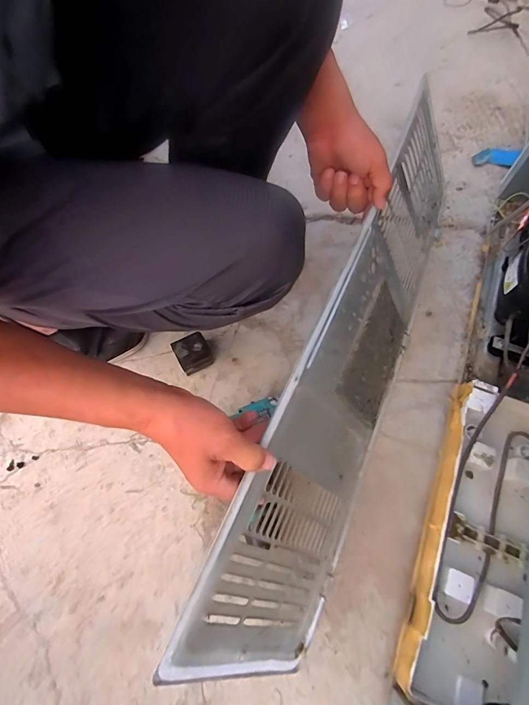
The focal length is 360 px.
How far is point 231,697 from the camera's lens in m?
0.445

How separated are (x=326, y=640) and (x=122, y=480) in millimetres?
361

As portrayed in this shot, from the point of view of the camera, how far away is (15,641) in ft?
1.561

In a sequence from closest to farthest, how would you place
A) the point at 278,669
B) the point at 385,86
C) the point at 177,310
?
the point at 177,310 → the point at 278,669 → the point at 385,86

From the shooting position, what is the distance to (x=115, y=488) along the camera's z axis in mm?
545

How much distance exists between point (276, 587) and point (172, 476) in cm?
22.0

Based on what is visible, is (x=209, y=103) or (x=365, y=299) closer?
(x=209, y=103)

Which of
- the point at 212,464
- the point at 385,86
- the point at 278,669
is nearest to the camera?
the point at 212,464

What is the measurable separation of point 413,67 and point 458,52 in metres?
0.148

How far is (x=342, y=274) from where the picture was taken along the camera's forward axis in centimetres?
44.5

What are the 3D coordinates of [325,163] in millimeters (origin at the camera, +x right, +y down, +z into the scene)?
(78, -243, 457)

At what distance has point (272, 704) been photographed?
1.458 feet

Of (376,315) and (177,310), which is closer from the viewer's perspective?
(177,310)

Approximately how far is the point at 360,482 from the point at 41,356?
0.441 metres

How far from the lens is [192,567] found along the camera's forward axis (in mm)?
501

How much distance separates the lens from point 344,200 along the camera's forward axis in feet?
1.575

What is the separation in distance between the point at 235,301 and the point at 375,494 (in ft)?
1.192

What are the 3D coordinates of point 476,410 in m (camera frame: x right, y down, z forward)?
(0.305, 0.084, 0.511)

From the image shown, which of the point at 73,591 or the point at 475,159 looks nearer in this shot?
the point at 73,591

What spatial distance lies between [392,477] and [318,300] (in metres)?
0.326

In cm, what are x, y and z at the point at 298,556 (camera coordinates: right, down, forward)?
(4.2, 24.8, 43.3)

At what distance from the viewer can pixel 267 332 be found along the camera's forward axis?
0.634 m

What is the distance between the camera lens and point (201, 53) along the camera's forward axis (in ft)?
1.030
